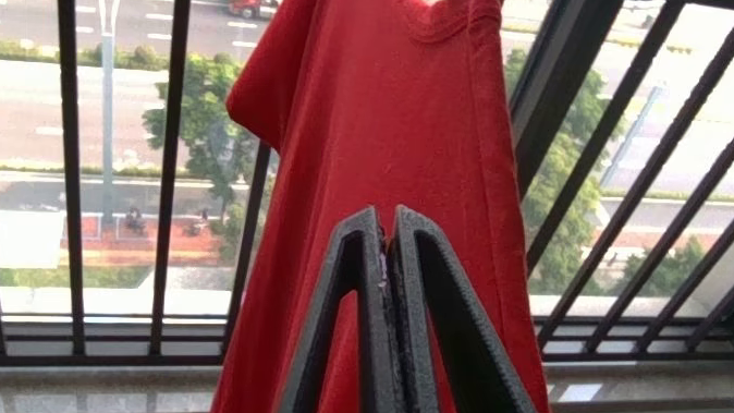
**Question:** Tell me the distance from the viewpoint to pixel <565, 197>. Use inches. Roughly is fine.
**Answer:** 53 in.

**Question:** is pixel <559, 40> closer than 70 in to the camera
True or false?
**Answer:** True.

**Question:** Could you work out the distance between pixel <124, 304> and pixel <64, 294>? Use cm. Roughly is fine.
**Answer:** Close to 9 cm.

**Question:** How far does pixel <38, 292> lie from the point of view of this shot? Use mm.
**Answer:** I'd estimate 1052 mm.

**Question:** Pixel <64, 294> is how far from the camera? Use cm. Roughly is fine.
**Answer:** Depth: 107 cm.

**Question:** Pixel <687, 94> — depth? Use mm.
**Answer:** It's about 1297 mm away.

